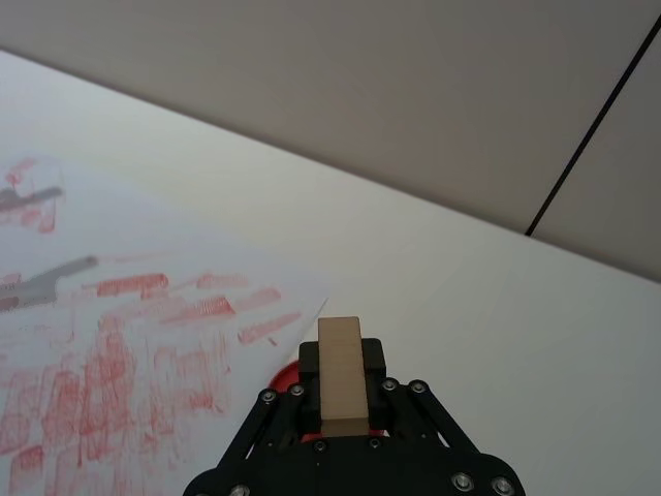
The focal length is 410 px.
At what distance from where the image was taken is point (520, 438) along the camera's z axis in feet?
0.735

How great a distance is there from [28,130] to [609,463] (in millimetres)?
504

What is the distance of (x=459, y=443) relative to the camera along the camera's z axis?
0.117 metres

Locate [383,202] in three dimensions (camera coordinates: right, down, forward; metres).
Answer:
(0.048, -0.041, 0.357)

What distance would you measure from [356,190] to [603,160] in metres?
0.187

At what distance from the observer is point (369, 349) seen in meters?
0.155

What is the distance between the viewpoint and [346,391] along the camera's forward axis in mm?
143

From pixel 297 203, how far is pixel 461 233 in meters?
0.138

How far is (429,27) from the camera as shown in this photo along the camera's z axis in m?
0.279

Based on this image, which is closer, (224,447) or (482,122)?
(224,447)

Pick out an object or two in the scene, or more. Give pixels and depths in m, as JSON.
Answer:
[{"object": "stamp", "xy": [340, 371], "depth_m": 0.148}, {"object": "red-printed paper", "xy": [124, 351], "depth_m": 0.230}, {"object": "disc", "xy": [289, 371], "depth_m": 0.232}]

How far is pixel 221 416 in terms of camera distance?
211mm

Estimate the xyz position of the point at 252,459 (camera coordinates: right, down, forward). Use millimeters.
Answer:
(-20, 55, 106)

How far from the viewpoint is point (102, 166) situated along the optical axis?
34.4cm

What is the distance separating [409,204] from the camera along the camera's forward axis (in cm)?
35.7

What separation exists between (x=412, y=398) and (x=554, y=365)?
17.1cm

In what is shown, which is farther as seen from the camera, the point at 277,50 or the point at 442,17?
the point at 277,50

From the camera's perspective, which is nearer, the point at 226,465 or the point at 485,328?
the point at 226,465
